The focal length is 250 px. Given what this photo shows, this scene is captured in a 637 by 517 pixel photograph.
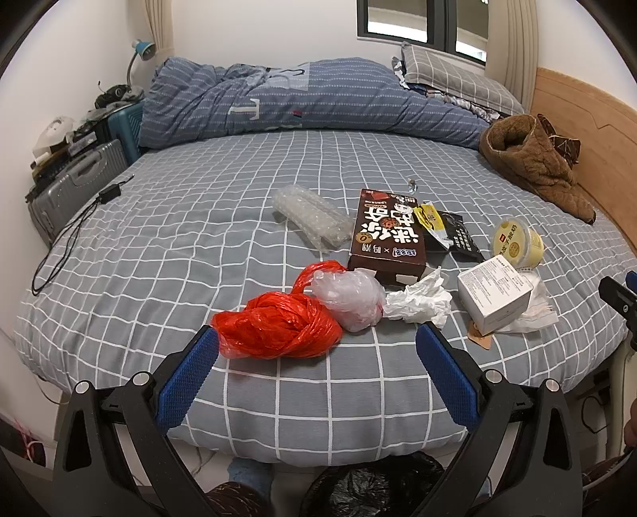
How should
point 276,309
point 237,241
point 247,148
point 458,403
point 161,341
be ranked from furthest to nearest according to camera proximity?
1. point 247,148
2. point 237,241
3. point 161,341
4. point 276,309
5. point 458,403

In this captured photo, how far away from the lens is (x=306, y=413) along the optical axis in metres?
0.19

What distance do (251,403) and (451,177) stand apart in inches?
26.27

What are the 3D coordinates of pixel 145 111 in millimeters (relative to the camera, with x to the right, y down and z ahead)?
(-657, -580, 635)

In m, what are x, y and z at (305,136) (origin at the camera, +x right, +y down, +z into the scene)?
(-0.037, -0.446, 0.791)

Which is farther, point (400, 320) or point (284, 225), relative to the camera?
point (284, 225)

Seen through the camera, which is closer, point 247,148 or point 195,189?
point 195,189

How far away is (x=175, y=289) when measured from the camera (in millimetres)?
278

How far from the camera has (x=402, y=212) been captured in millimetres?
325

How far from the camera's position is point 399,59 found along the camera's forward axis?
0.87 metres

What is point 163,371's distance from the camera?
0.229 feet

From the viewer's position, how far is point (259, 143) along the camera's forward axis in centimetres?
75.3

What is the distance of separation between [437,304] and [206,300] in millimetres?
263

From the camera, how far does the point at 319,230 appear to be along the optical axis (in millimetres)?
323

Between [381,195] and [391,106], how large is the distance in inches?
25.07

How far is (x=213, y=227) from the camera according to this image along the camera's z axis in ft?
1.25

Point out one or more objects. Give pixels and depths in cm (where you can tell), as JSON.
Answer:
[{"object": "red plastic bag", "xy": [276, 330], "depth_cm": 18.2}, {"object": "bed", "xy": [159, 247], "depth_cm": 33.9}, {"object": "clear plastic bag", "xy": [350, 300]}, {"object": "crumpled tissue", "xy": [418, 302], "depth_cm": 22.3}, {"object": "black-lined bin", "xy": [370, 489]}]

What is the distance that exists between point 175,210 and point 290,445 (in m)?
0.45
